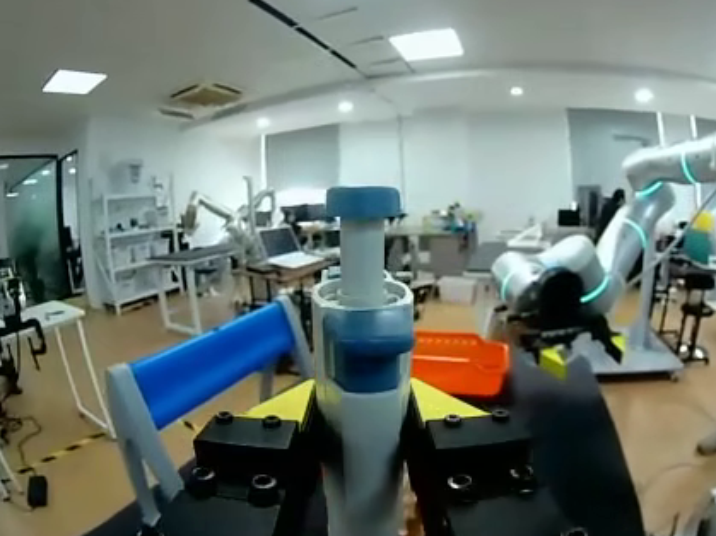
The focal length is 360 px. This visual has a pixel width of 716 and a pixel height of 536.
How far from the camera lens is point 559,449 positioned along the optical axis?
48.4 cm

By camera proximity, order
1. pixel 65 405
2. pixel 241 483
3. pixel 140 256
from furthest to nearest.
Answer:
pixel 140 256 → pixel 65 405 → pixel 241 483

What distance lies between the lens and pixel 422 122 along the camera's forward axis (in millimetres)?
5185

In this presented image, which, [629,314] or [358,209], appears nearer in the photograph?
[358,209]

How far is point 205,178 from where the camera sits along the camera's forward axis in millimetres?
5383

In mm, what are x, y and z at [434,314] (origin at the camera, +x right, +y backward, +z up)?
(759, -3525, -470)

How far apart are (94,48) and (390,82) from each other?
3142 mm

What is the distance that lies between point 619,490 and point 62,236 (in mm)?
6375

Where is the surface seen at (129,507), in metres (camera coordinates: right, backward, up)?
(-0.330, -0.361, -0.354)

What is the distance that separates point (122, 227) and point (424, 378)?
4.62 metres

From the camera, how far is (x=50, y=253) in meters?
4.09

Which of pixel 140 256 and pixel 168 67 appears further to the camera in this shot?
pixel 140 256

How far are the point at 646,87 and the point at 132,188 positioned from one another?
6.73 m

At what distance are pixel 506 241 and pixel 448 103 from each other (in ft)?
8.41

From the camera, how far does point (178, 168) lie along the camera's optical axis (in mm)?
4881

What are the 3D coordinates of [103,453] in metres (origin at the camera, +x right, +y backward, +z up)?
(-1.336, -1.381, -1.001)

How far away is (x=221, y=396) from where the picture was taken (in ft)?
6.96

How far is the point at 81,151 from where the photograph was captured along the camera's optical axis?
3630 mm

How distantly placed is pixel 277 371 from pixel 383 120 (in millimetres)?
4359

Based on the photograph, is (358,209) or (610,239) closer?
(358,209)

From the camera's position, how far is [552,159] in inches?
180.98

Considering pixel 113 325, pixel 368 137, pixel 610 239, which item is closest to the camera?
pixel 610 239

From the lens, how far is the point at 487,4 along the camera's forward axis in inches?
80.93
